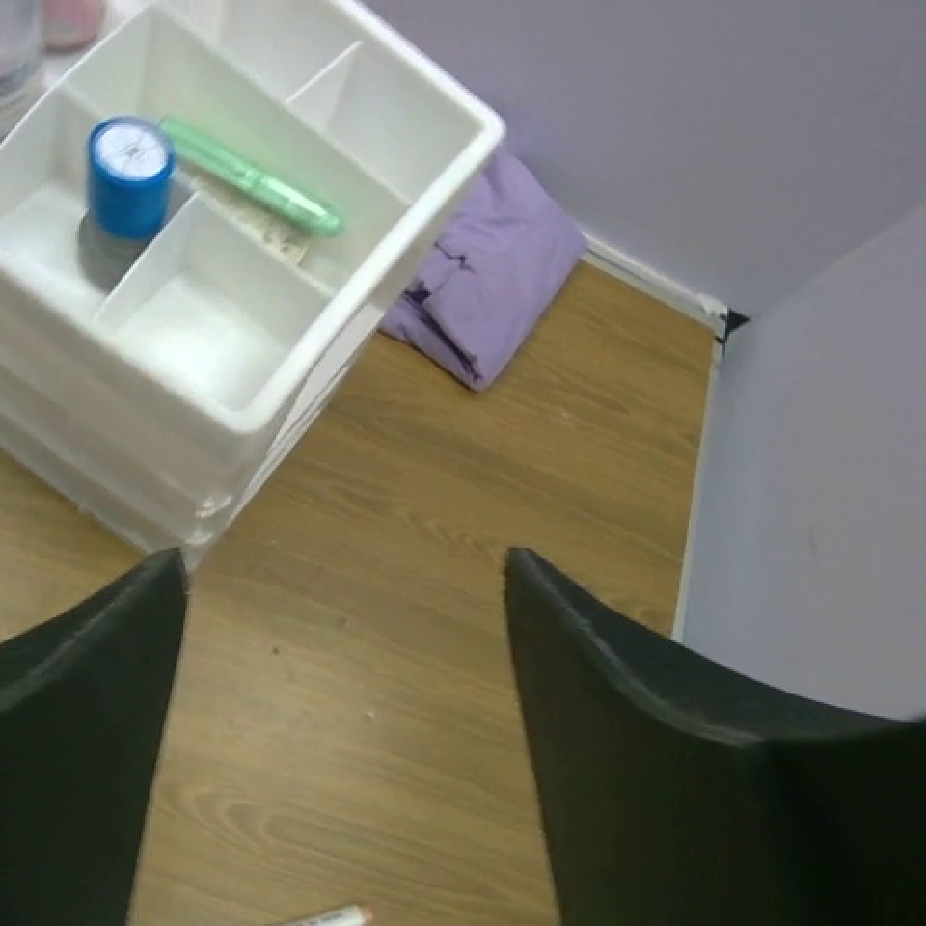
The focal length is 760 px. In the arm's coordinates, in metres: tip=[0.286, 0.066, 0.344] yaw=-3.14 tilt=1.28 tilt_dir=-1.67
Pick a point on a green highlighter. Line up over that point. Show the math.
Green highlighter: pixel (195, 145)
Where the gripper would land: (179, 707)
Offset right in the picture ~ -0.033 m (as if seen from straight overhead; perspective puts the point's pixel right of the landing spot)
Offset up in the picture ~ 0.195 m
Picture right, in the arm's axes = (cos(yaw), sin(yaw)) = (cos(-3.14), sin(-3.14)) = (-1.000, -0.002)
Picture up, in the arm's axes = (-sin(yaw), cos(yaw)) = (0.002, -1.000)
Move = offset right * picture right + offset up * picture up = -0.033 * (-1.000, -0.002) + 0.195 * (0.002, -1.000) = (0.033, -0.195) m
New position = tip + move = (0.286, 0.066) + (0.033, -0.195) = (0.319, -0.129) m
Length of the move = sqrt(0.033**2 + (-0.195)**2) = 0.198 m
Already lined up (within 0.02 m)? 0.198 >= 0.02, so no
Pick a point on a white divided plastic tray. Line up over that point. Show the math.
White divided plastic tray: pixel (168, 386)
Where the gripper would land: (179, 707)
Offset right in the picture ~ -0.033 m
Offset up in the picture ~ 0.088 m
Picture right, in the arm's axes = (cos(yaw), sin(yaw)) = (cos(-3.14), sin(-3.14)) = (-1.000, -0.002)
Picture up, in the arm's axes = (-sin(yaw), cos(yaw)) = (0.002, -1.000)
Move = offset right * picture right + offset up * picture up = -0.033 * (-1.000, -0.002) + 0.088 * (0.002, -1.000) = (0.033, -0.088) m
New position = tip + move = (0.286, 0.066) + (0.033, -0.088) = (0.319, -0.022) m
Length of the move = sqrt(0.033**2 + (-0.088)**2) = 0.094 m
Already lined up (within 0.02 m)? 0.094 >= 0.02, so no
